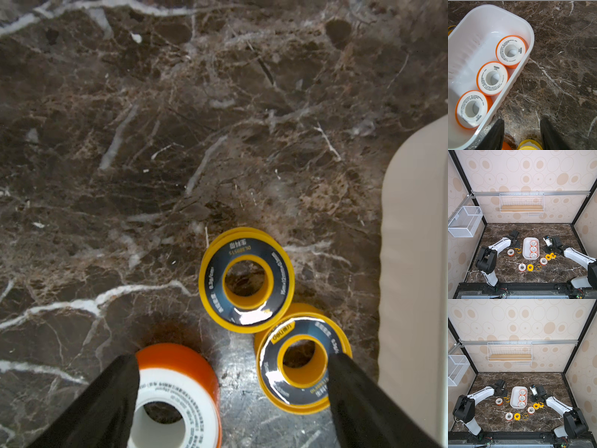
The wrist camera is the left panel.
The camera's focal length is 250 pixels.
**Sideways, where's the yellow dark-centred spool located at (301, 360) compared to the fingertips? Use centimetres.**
Measured sideways from the fingers, the position of the yellow dark-centred spool located at (301, 360) is 4.6 cm to the right.

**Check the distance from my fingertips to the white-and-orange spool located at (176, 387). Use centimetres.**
Measured from the fingertips, the white-and-orange spool located at (176, 387) is 6.2 cm away.

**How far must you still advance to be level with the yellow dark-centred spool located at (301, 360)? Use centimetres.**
Along where the gripper points, the separation between its tips and the yellow dark-centred spool located at (301, 360) is 4.6 cm.

